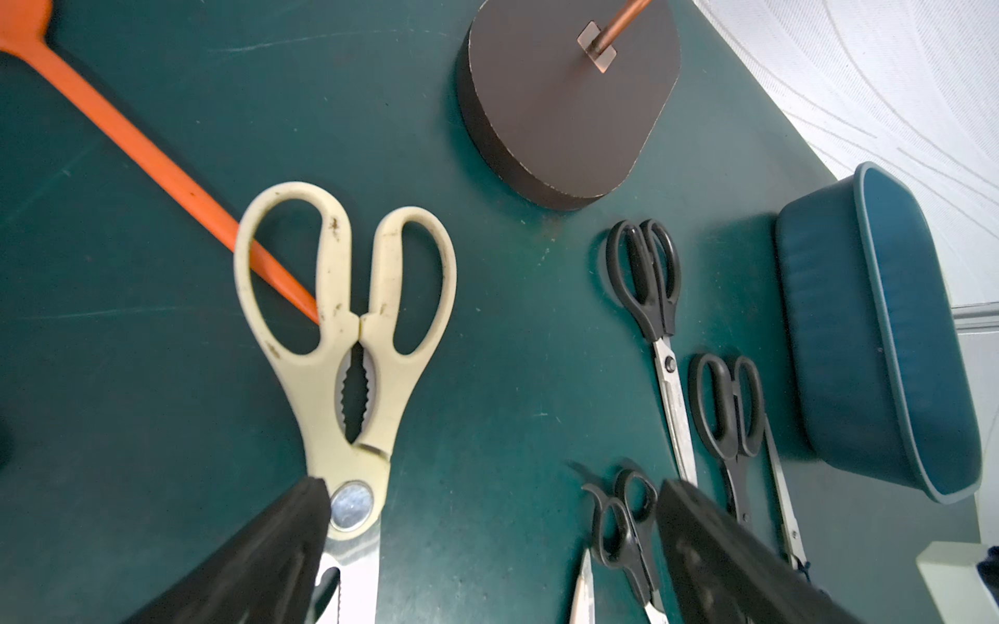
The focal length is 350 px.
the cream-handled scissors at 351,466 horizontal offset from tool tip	left by 5 cm
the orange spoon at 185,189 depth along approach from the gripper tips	6 cm
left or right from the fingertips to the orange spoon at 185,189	left
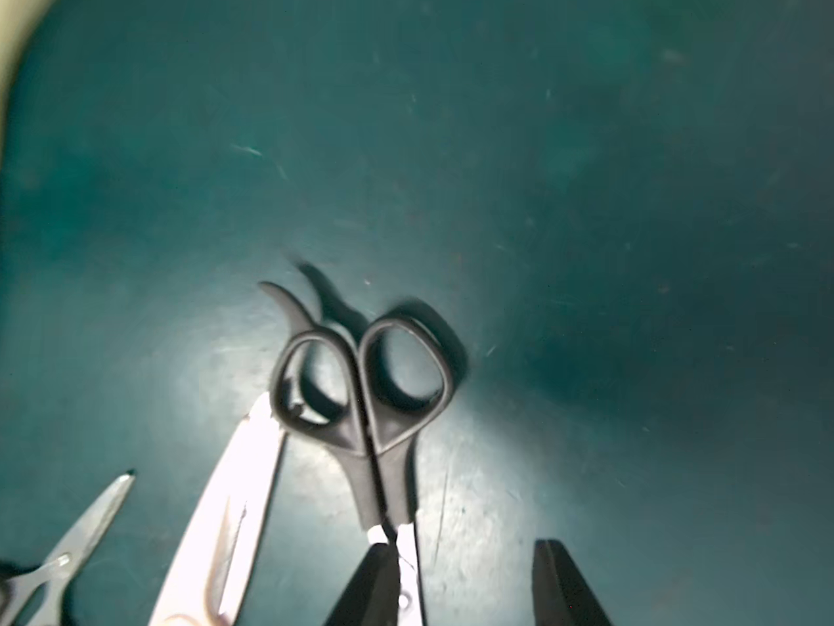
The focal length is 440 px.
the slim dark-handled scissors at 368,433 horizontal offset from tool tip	left by 3 cm
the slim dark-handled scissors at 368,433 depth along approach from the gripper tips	5 cm
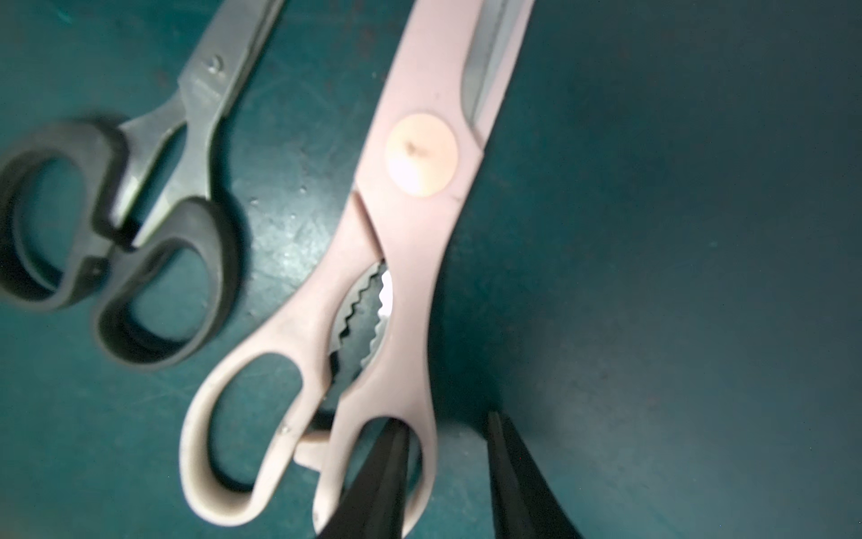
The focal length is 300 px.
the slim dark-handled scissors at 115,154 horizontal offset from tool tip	left by 8 cm
